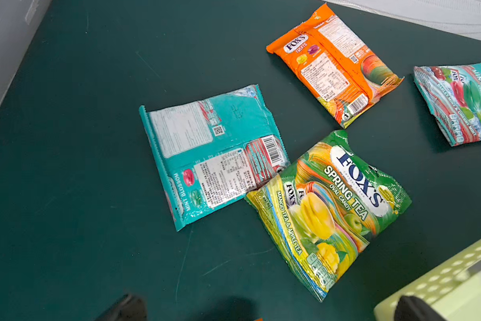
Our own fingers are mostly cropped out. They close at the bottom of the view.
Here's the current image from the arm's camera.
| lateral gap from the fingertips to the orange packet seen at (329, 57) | right 8.5 cm |
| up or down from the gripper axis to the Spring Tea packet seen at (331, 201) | down |
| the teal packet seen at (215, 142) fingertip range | 23.4 cm |
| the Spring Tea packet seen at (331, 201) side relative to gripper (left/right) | right |
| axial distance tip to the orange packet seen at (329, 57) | 34.6 cm |
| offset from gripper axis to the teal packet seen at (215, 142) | left 6.4 cm and down 3.4 cm |
